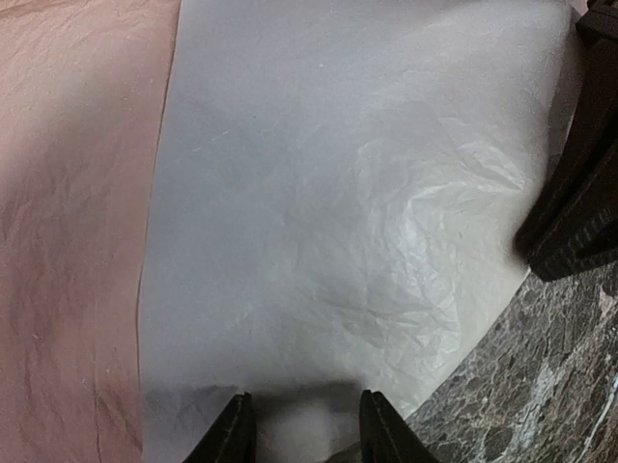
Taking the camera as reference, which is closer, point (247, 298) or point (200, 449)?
point (200, 449)

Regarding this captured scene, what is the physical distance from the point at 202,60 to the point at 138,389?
11.4 centimetres

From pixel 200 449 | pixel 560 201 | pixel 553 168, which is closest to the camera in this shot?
pixel 200 449

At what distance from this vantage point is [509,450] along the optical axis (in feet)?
0.32

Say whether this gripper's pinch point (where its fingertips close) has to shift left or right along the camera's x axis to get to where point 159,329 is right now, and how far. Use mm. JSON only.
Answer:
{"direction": "left", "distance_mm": 46}

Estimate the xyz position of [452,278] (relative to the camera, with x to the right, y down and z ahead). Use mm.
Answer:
(51, 15, 103)

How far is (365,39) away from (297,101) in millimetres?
39

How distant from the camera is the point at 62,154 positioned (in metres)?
0.10

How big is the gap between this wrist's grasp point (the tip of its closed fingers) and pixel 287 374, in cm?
1.3

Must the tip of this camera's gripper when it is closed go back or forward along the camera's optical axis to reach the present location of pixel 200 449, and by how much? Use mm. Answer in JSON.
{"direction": "back", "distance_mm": 30}

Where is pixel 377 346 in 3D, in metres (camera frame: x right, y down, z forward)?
(0.024, 0.036, 0.099)

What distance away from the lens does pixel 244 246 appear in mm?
99

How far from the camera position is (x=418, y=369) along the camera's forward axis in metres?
0.10

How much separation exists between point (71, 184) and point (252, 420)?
96mm

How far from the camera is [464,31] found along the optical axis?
11.2cm

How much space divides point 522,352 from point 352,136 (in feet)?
0.34

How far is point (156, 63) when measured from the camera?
0.10 metres

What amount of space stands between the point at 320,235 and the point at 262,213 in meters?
0.02

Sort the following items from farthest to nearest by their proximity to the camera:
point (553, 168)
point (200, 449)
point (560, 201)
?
point (553, 168)
point (560, 201)
point (200, 449)

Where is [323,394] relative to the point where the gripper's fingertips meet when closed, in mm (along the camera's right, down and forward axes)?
(5, -3, 3)

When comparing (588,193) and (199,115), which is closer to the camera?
(588,193)

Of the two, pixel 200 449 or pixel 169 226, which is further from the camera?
pixel 169 226

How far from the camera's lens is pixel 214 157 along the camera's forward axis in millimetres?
100

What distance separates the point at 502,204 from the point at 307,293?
0.08 metres

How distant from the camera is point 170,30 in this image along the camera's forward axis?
103 mm

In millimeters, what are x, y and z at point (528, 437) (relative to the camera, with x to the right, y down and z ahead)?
(98, 88, 99)

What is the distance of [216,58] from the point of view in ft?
0.34
